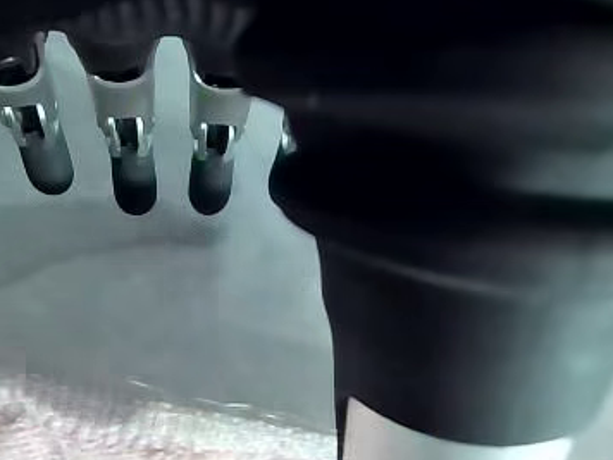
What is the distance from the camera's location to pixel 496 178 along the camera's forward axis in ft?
0.19

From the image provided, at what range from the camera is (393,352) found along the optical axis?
6.1 cm

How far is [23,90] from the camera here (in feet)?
0.43

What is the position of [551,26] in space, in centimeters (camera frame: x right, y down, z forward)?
(2.2, -1.9, 5.4)

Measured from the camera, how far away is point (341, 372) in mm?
71

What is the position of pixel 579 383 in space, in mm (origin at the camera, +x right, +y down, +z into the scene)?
(31, 18, 63)

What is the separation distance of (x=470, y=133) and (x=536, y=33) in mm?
10

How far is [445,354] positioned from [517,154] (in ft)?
0.07

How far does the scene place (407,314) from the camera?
0.06 metres

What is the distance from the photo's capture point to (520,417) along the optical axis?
6.0cm

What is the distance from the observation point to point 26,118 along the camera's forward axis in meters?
0.14

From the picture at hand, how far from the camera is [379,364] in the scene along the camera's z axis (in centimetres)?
6.3

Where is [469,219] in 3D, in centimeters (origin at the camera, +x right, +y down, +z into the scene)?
(1.6, -0.1, 5.4)

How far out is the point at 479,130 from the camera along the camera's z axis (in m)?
0.06

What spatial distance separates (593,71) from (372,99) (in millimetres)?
20

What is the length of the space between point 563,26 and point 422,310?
0.03m

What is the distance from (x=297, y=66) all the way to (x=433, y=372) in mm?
37

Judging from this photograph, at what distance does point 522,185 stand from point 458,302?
0.01 m
